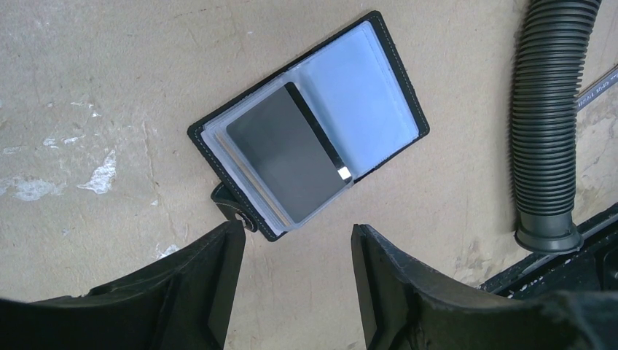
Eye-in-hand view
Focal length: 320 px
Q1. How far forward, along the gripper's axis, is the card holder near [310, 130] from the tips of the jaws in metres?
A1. ~0.089m

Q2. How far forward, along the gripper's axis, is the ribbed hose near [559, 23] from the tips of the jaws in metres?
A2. ~0.169m

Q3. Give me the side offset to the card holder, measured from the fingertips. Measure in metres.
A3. right 0.005m

